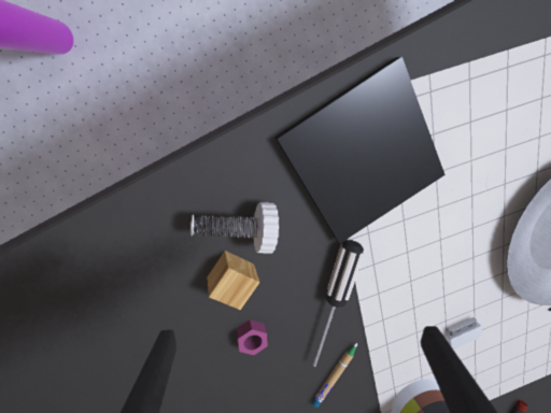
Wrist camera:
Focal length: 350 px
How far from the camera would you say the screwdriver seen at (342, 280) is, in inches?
11.7 in.

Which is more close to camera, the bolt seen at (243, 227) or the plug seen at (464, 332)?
The bolt.

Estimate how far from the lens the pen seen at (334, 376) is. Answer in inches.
14.1 in.

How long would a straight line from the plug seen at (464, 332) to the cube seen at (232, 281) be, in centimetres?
27.2 cm.

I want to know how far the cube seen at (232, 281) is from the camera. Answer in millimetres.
264 mm.

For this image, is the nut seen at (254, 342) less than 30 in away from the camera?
Yes.

